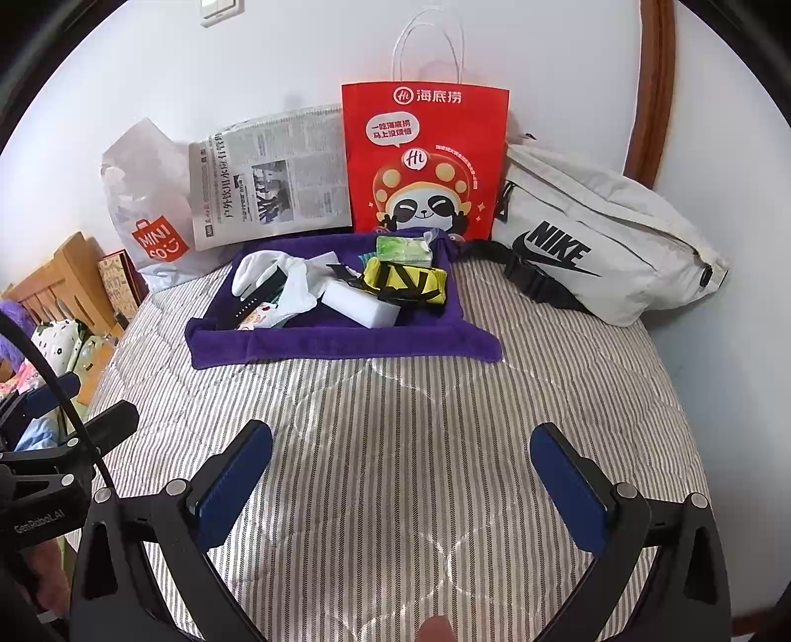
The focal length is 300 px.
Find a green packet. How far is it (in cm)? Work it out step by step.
Pixel: (403, 250)
Opposite edges: (376, 251), (431, 251)
Apparent span = 431 - 376 = 55 px
Real span ≈ 7.5 cm
Distance = focal length * real span / apparent span = 300 * 7.5 / 55 = 40.9 cm
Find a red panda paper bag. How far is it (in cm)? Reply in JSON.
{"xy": [425, 156], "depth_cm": 37.9}
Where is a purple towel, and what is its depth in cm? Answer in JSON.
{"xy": [347, 346], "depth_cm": 33.4}
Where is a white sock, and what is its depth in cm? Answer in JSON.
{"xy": [256, 268], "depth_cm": 39.9}
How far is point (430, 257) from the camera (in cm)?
40.5
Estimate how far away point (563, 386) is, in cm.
31.4
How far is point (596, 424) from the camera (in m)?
0.28
